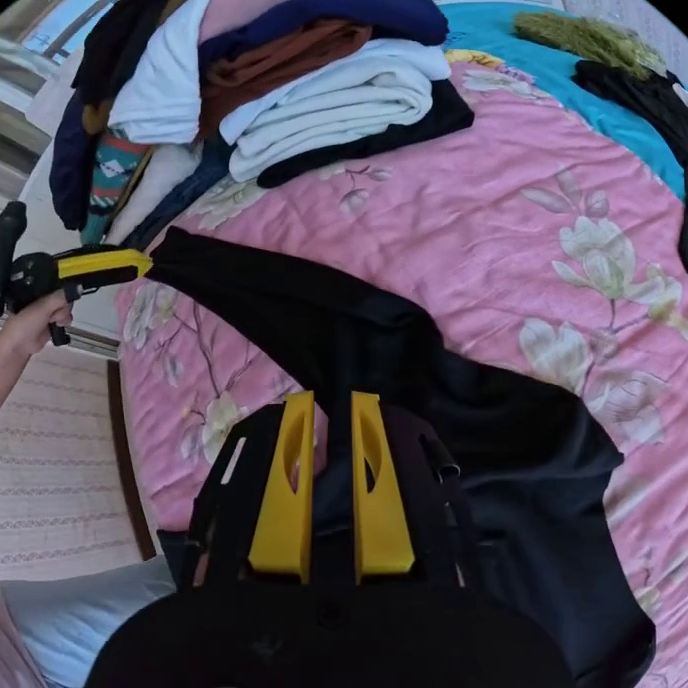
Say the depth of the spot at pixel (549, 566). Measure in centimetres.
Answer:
13.9 cm
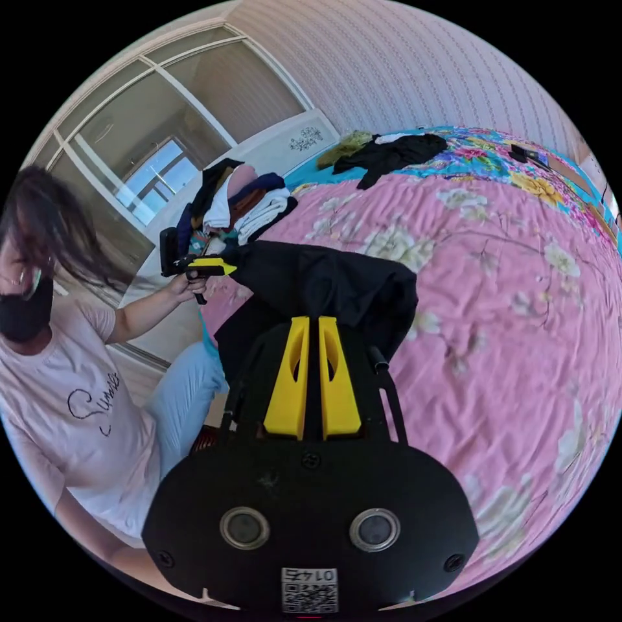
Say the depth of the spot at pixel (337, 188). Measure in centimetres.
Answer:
65.7 cm
